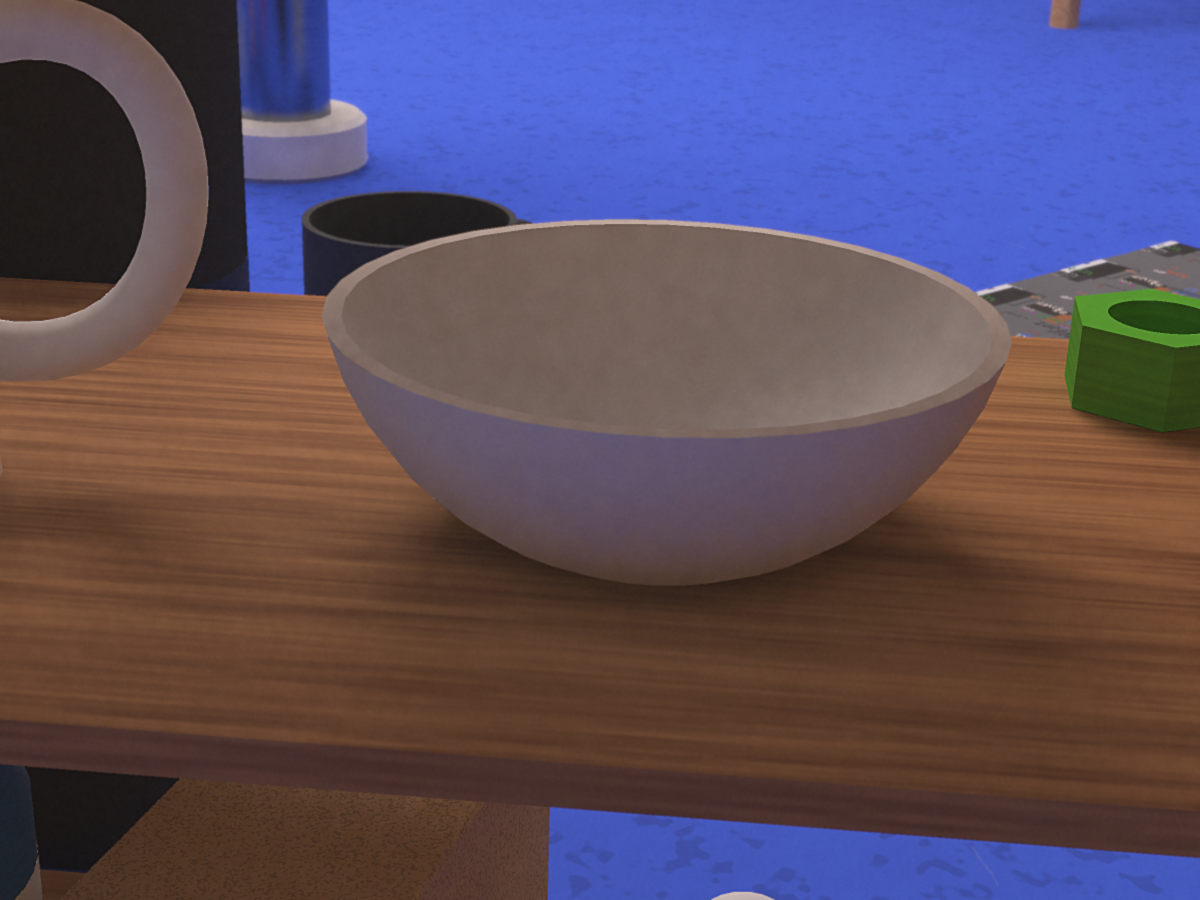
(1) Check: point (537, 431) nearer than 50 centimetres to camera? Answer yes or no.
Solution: yes
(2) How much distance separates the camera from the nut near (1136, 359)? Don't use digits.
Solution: thirty-four centimetres
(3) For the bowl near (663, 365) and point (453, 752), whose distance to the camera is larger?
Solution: the bowl near (663, 365)
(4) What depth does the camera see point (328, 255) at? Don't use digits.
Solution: seventy-three centimetres
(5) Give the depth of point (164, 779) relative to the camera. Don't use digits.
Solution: forty-eight centimetres
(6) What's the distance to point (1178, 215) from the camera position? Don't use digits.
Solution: one hundred fifteen centimetres
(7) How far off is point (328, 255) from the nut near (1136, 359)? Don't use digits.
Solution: forty-four centimetres
